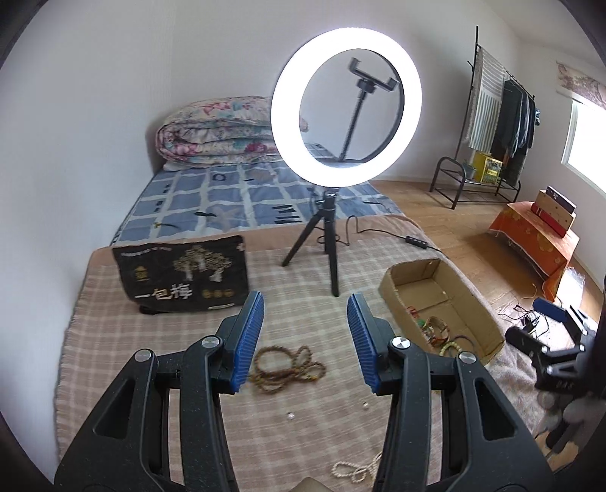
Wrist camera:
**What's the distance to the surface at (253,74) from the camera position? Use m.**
1.198

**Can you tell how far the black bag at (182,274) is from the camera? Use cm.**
34.8

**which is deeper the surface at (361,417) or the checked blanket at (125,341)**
checked blanket at (125,341)

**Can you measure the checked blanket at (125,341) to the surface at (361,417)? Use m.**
0.411

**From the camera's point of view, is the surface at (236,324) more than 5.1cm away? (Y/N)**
Y

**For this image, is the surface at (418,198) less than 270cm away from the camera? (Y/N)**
Y

